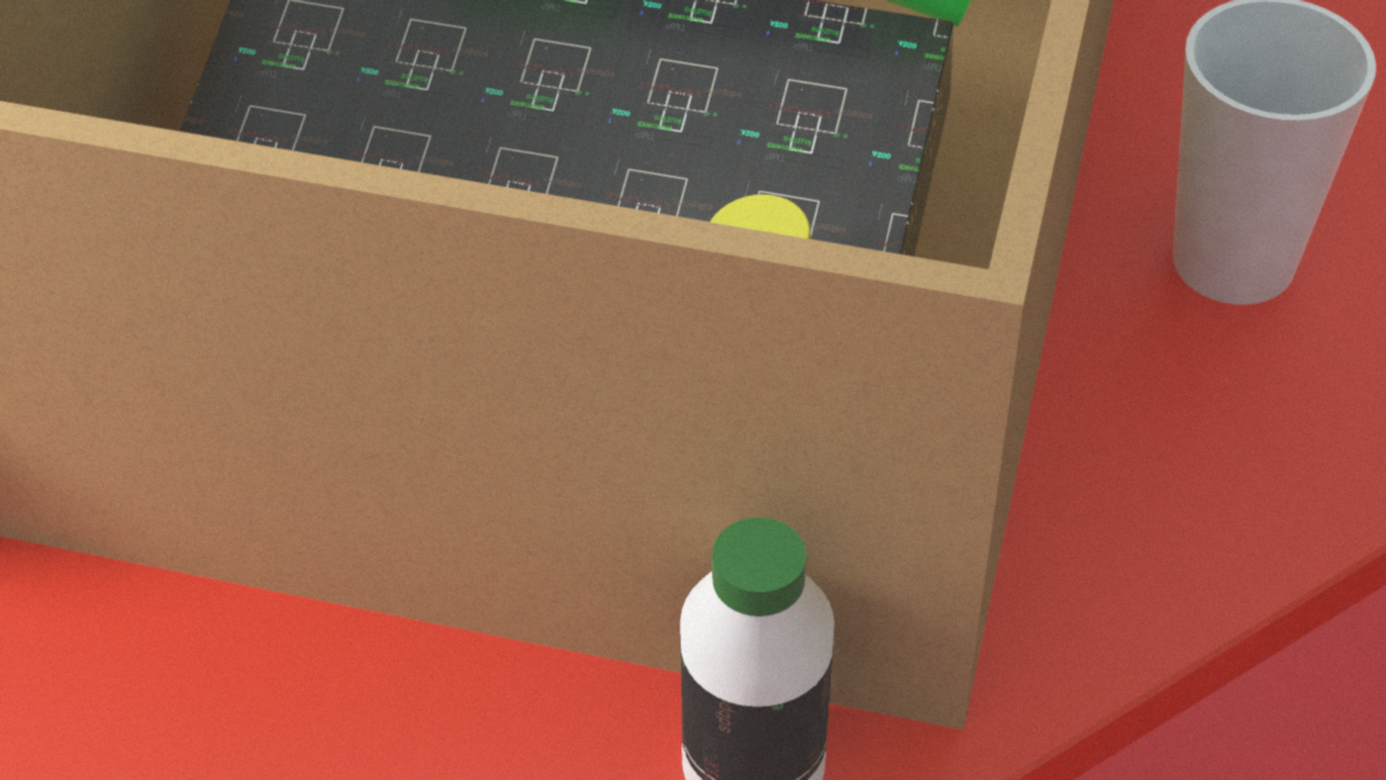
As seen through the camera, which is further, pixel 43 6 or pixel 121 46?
pixel 121 46

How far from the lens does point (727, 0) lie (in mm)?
987

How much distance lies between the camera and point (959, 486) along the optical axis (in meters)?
0.779

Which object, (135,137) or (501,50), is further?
(501,50)

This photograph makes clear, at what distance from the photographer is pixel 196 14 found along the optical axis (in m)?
1.076

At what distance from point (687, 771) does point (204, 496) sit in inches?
7.89

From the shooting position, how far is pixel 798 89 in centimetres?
96.5

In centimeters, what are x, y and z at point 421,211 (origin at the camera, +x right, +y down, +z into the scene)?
(-8.3, -5.4, 74.5)

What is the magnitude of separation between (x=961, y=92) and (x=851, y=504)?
0.352 meters

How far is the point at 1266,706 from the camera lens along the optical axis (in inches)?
77.19

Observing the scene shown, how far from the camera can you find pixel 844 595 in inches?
32.89

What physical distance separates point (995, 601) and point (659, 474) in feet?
0.555

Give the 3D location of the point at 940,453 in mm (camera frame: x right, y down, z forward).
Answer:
(78, 20, 769)

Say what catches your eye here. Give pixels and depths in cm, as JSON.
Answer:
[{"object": "cup", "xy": [1257, 155], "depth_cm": 94.3}]

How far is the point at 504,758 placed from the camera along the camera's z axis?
2.853ft

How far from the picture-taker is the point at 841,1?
1142 mm

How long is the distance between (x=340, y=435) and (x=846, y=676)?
198mm

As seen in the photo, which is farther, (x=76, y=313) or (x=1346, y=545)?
(x=1346, y=545)
